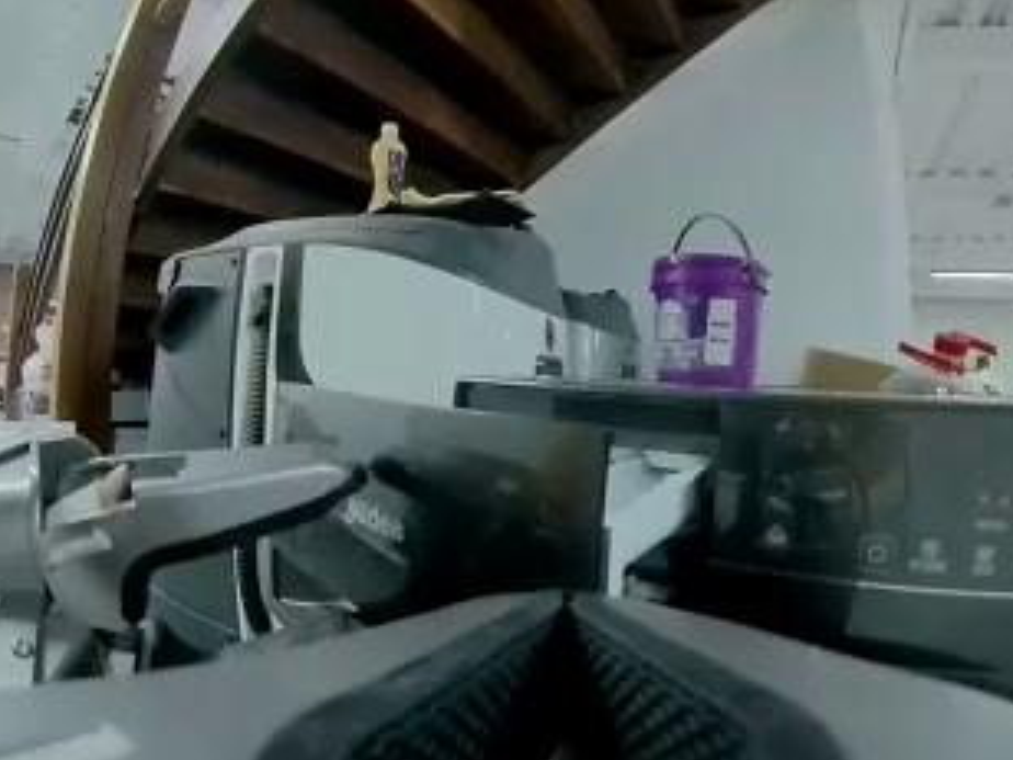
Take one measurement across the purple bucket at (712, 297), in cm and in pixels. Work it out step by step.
Physical size: about 14.5 cm
Edges: (656, 301), (764, 301)
Size in the image = 764 - 656 = 108 px
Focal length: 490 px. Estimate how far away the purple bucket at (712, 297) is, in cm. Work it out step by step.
Distance from the camera = focal length * physical size / size in the image = 490 * 14.5 / 108 = 65.8 cm
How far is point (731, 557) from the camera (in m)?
0.247
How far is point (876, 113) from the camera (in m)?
1.493
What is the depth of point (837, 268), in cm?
153.8
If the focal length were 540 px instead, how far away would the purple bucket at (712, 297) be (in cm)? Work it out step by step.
Distance from the camera = focal length * physical size / size in the image = 540 * 14.5 / 108 = 72.5 cm
